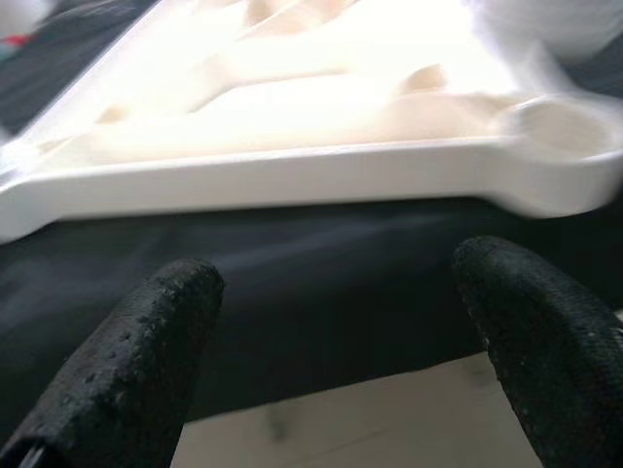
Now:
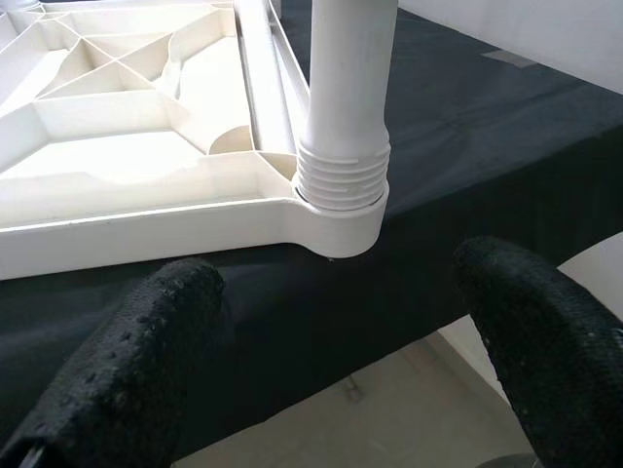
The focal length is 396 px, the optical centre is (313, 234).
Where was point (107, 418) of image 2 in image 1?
on the gripper
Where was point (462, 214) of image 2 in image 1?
out of view
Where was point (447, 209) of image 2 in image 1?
out of view
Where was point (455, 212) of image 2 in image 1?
out of view
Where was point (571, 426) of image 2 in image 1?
on the gripper
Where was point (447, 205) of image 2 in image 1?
out of view
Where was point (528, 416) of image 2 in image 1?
on the gripper
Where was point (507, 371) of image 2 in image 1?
on the gripper
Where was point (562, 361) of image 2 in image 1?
on the gripper
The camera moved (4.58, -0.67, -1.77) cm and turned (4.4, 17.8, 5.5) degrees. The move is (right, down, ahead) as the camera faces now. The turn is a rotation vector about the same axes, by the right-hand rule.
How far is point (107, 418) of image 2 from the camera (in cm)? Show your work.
Match in image 1: it moves with the camera, so can't triangulate
Depth ≈ 5.6 cm
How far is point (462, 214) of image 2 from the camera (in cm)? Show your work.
Match in image 1: out of view, so can't triangulate
Depth ≈ 28.5 cm
